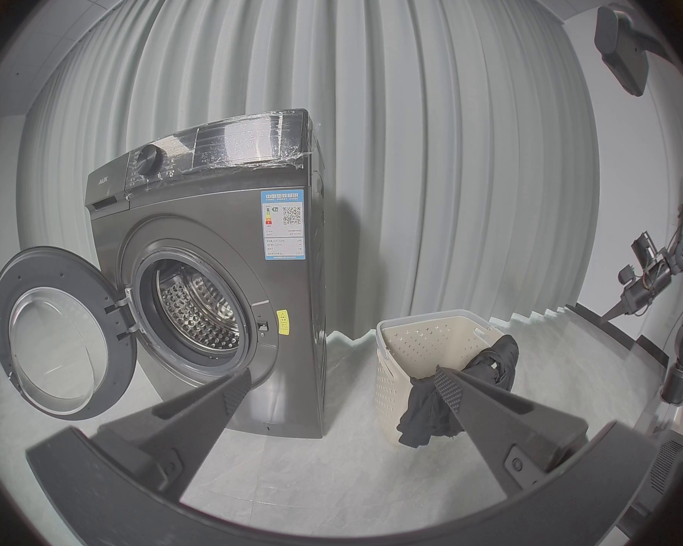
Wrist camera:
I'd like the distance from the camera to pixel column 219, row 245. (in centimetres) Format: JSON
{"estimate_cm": 31.0}
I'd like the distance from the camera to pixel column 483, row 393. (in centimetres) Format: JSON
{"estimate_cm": 6.3}
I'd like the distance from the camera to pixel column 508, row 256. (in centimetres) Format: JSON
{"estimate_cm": 99.1}
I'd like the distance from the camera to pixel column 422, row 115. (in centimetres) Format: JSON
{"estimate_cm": 65.9}
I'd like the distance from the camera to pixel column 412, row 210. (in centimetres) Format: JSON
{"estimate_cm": 82.1}
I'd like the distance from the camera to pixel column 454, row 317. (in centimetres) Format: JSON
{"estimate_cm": 65.2}
